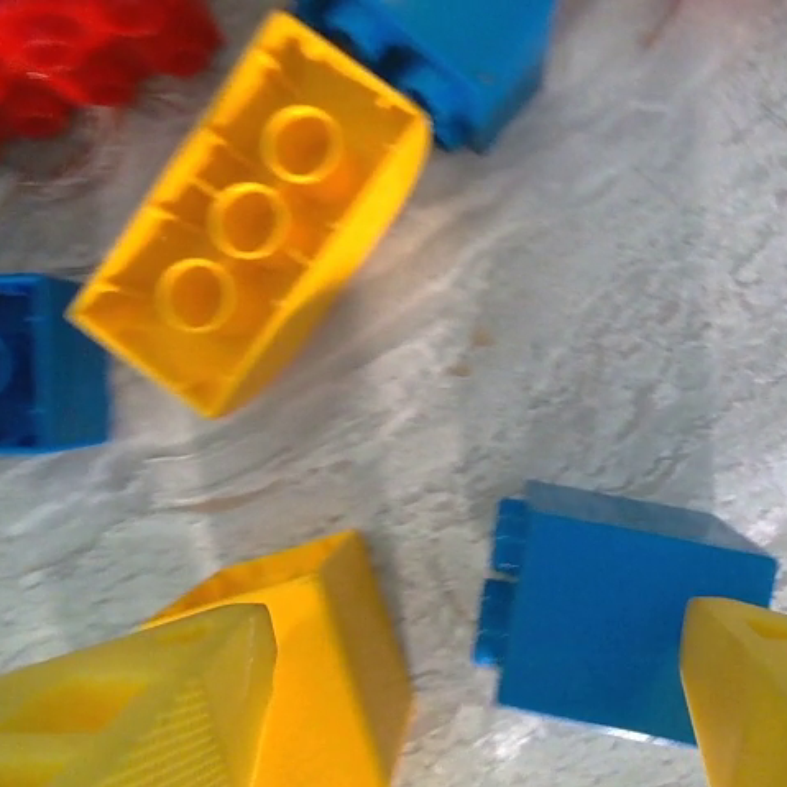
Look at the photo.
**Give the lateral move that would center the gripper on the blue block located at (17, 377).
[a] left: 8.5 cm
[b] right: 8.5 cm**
a

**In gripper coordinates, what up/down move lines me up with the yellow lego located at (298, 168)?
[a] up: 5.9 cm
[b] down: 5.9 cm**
a

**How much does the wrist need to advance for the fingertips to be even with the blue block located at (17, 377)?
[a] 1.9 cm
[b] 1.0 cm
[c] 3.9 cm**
c

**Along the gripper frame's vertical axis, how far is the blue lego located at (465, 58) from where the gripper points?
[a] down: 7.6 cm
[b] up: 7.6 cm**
b

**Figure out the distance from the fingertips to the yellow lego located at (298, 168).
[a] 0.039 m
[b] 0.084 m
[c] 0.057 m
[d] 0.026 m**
b

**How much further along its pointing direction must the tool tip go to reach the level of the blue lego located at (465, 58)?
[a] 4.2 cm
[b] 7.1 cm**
a

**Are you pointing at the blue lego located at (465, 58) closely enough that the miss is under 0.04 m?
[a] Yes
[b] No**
b

